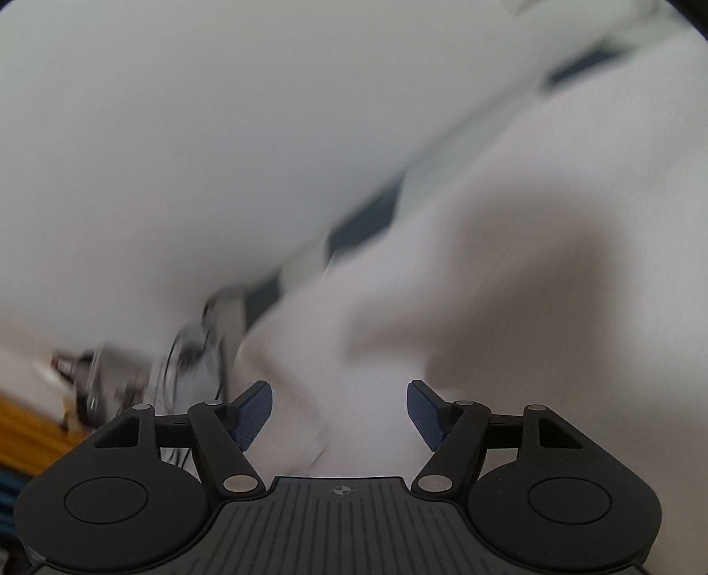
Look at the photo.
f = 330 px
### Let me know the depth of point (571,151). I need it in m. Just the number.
0.129

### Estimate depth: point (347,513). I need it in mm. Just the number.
50

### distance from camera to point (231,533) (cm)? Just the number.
4.5

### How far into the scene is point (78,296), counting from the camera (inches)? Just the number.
17.5

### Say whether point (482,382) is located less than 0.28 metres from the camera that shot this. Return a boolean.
True

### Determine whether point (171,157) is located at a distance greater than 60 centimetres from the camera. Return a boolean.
False

